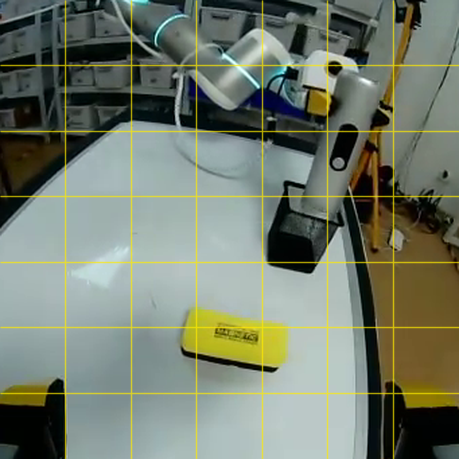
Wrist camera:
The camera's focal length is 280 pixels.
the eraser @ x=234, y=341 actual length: 11.0 cm
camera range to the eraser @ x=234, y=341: 28.4 cm
